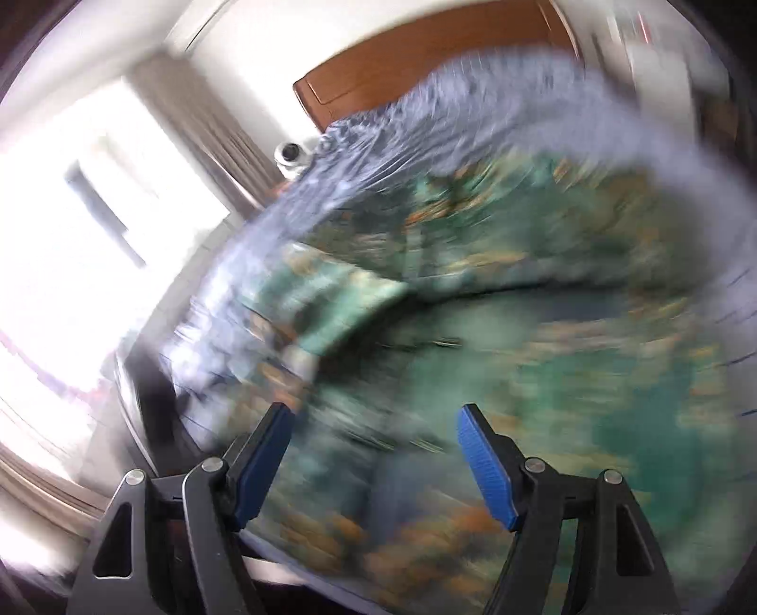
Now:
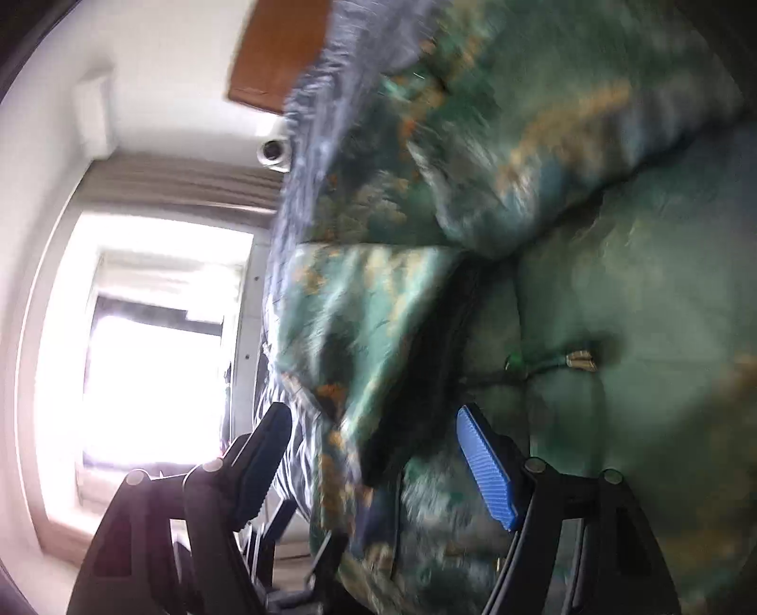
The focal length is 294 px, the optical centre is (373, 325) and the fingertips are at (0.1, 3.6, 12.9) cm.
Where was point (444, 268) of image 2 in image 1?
[402, 292]
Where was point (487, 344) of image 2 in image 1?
[404, 332]
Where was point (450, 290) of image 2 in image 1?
[399, 302]
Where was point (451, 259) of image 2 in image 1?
[407, 290]
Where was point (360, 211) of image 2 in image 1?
[353, 247]
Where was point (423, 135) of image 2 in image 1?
[421, 229]
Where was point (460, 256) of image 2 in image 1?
[410, 290]
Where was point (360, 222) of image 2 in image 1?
[351, 253]
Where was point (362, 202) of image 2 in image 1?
[358, 243]
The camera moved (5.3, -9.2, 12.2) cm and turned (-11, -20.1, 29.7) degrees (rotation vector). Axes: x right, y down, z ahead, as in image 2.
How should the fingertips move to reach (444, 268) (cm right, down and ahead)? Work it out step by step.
In image 1: (402, 292)
Lens distortion: small
Without the rotation = (402, 292) rotated by (11, 20.1, -29.7) degrees = (474, 189)
Parallax in y = 189 - 268 = -79 px
Pixels from centre = 189 - 325 = -136 px
Depth = (focal length × move down - pixels from centre × move ahead) / parallax = (294 × (-9.2) - (-136) × 12.2) / (-79) = (-2704.8 - (-1659.2)) / (-79) = -1045.6 / (-79) = 13.2 cm
Right of the camera = (x - centre x) × depth / focal length = (444 - 373) × 13.2 / 294 = 3.2 cm
Down from the camera = (y - centre y) × depth / focal length = (268 - 325) × 13.2 / 294 = -2.6 cm
Offset = (right, down, depth) - fingertips = (3.2, -2.6, 13.2) - (0.1, 3.6, 12.9) = (3.1, -6.2, 0.3) cm
Between the fingers? no
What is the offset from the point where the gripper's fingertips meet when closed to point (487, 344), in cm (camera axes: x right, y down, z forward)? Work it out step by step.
In image 1: (404, 332)
Lens distortion: small
Without the rotation = (404, 332) rotated by (11, 20.1, -29.7) degrees = (498, 228)
Parallax in y = 228 - 344 = -116 px
Pixels from centre = 228 - 325 = -97 px
Depth = (focal length × move down - pixels from centre × move ahead) / parallax = (294 × (-9.2) - (-97) × 12.2) / (-116) = (-2704.8 - (-1183.4)) / (-116) = -1521.4 / (-116) = 13.1 cm
Right of the camera ≈ 5.3 cm
Down from the camera ≈ 0.9 cm
Offset = (right, down, depth) - fingertips = (5.3, 0.9, 13.1) - (0.1, 3.6, 12.9) = (5.2, -2.7, 0.2) cm
Between the fingers? no
